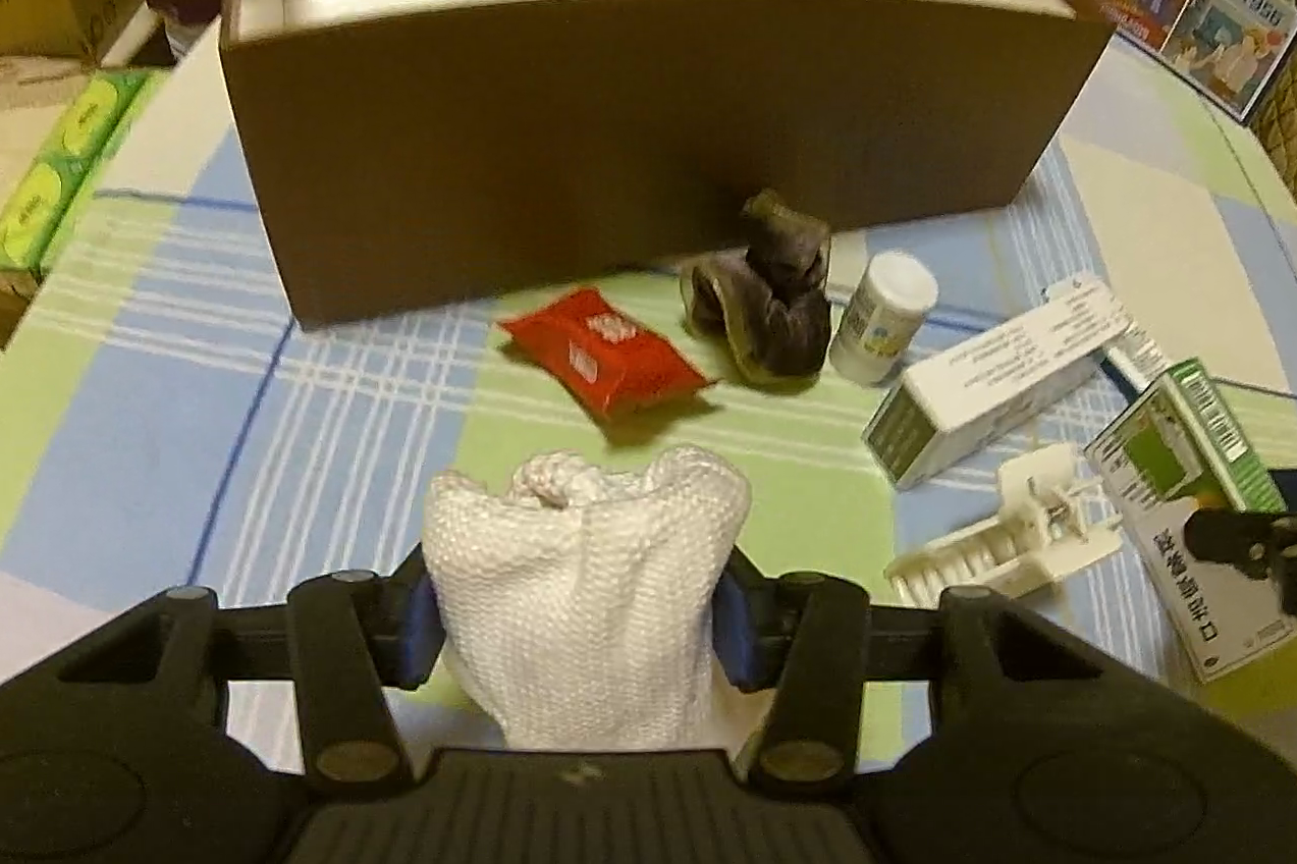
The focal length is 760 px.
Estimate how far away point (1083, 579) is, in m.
0.22
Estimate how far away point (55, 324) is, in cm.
23.6
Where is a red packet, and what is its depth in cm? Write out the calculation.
Pixel: (609, 359)
Endpoints: (570, 391), (634, 321)
Span in pixels = √((634 − 570)² + (391 − 321)²) = 95 px
Physical span ≈ 2.9 cm
Depth = focal length × physical span ÷ span in pixels = 760 × 2.9 ÷ 95 = 23.2 cm
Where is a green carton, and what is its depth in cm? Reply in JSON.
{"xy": [9, 257], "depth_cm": 45.9}
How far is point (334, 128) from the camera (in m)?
0.18
